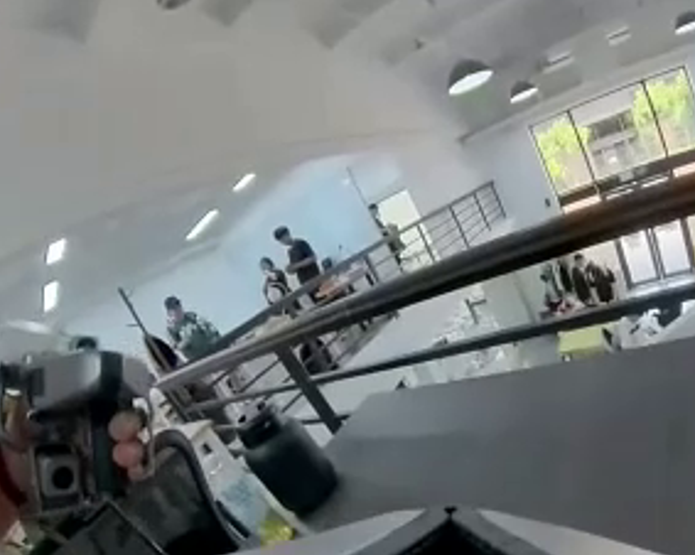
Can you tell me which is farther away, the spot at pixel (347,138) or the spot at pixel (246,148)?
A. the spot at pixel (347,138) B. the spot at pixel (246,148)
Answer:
A
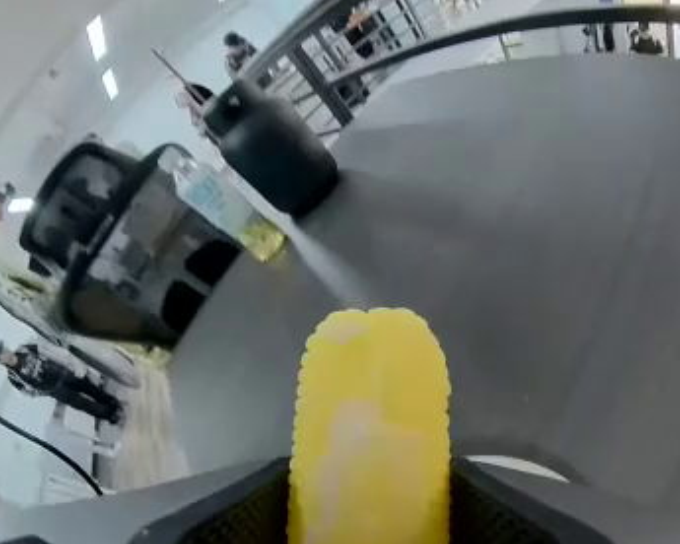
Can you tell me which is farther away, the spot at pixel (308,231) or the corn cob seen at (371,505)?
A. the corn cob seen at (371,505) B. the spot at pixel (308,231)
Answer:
B
